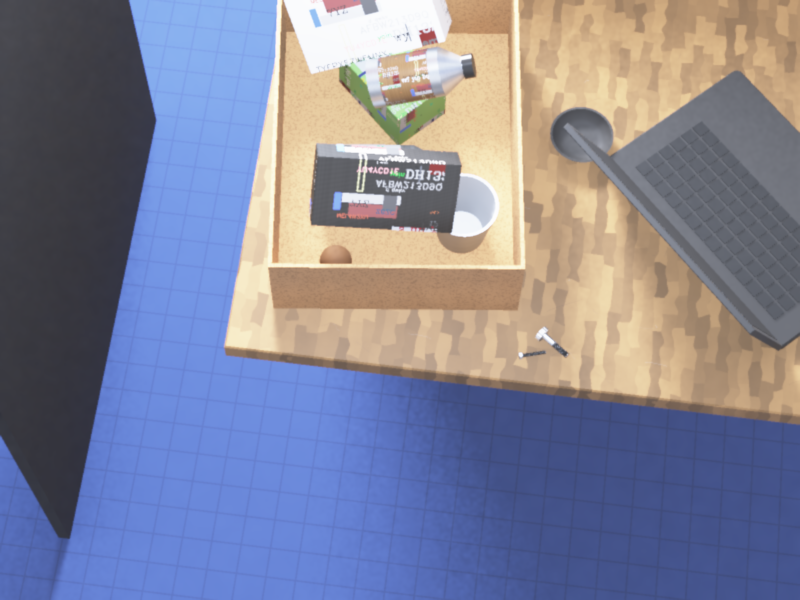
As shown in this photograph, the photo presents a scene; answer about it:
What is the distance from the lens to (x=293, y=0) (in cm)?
218.6

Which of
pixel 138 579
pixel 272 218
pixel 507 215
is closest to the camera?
pixel 272 218

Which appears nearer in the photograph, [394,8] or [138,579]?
[394,8]

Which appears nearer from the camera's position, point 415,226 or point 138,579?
point 415,226

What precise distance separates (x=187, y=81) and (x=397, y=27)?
4.242 feet

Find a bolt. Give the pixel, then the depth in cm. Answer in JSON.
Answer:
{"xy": [551, 341], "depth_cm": 217.8}

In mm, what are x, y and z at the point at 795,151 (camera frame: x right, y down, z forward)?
(503, -189, 2290)

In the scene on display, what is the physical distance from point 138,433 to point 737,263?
128.0 centimetres

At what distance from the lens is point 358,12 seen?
2180 mm

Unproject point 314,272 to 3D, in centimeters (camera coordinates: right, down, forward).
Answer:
(-10.0, -3.2, 211.1)

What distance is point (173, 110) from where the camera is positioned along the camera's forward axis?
3.383 m

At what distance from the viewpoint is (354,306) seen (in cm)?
220.0

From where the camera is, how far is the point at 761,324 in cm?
215.4

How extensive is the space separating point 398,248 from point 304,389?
0.960 m

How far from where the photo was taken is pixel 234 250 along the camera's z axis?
3.266 m

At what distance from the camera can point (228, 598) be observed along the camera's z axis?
9.855 ft

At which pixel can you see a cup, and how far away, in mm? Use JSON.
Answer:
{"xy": [471, 215], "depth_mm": 2254}

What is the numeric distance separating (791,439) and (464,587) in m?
0.631

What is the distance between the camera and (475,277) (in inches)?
83.52
